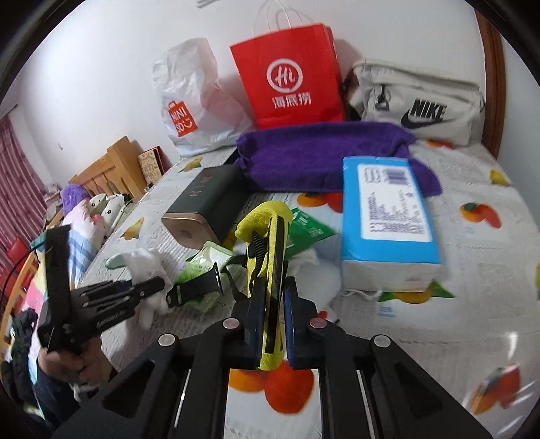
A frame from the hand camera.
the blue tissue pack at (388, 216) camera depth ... 167 mm
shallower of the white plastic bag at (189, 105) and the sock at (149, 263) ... the sock
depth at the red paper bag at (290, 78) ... 381 mm
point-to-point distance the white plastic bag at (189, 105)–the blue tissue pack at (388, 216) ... 494 mm
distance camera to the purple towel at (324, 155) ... 369 mm
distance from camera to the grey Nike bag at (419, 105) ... 303 mm
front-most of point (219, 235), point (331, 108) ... point (219, 235)
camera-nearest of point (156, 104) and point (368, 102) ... point (368, 102)
